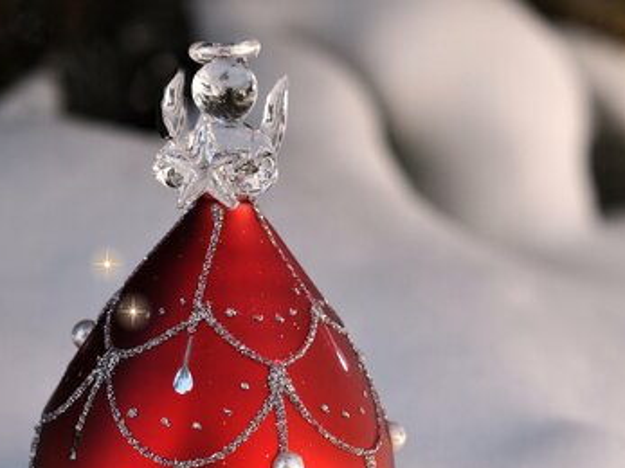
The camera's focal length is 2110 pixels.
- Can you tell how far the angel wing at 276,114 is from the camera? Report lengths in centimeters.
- 46 cm
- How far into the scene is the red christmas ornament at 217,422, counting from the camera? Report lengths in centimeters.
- 44 cm
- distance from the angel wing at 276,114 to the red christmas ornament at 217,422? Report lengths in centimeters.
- 7 cm
